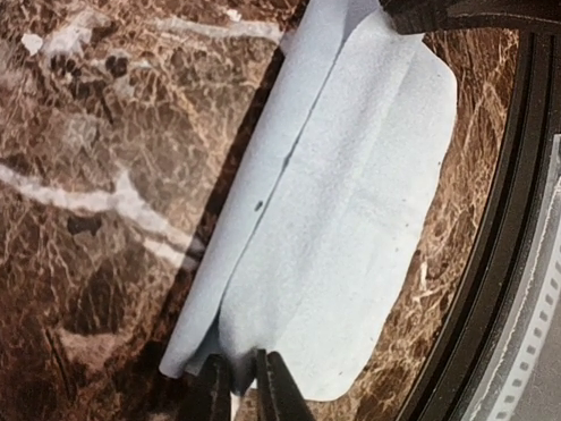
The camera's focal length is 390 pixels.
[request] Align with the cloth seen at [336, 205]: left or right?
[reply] For the cloth seen at [336, 205], it's right.
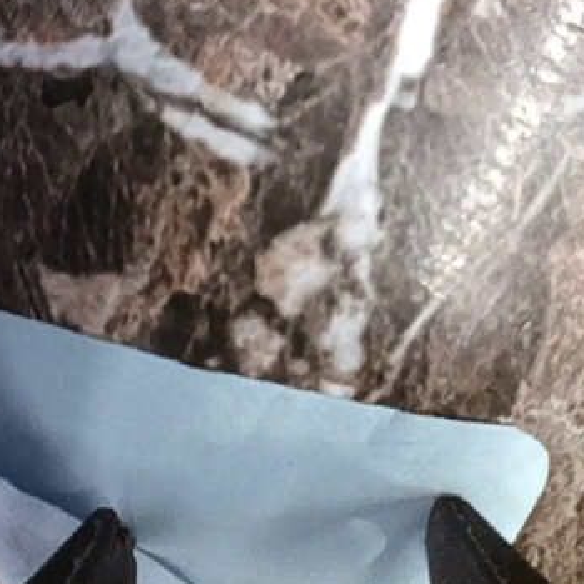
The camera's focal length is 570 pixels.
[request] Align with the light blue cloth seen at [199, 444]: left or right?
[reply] For the light blue cloth seen at [199, 444], it's left.
